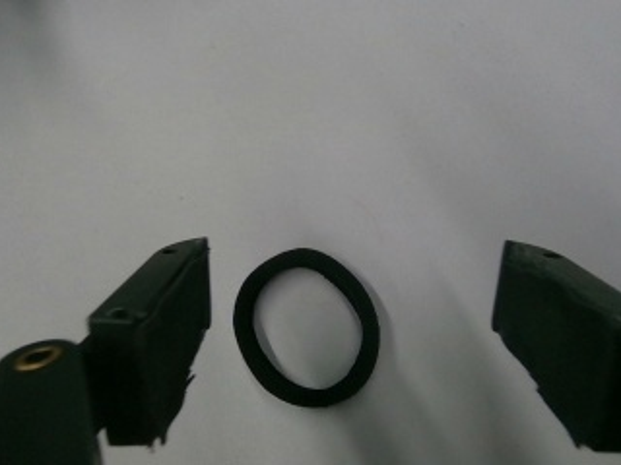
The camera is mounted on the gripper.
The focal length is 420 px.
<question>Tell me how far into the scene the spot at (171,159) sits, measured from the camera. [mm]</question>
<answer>Somewhere near 172 mm.</answer>
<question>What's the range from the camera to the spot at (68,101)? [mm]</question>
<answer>Roughly 199 mm.</answer>
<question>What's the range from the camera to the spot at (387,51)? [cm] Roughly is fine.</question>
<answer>Around 16 cm.</answer>
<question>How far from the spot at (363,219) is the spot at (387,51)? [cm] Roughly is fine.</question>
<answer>That's roughly 7 cm.</answer>
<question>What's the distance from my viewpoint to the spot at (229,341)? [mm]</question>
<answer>139 mm, roughly.</answer>
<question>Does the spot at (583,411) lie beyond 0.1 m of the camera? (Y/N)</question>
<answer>N.</answer>
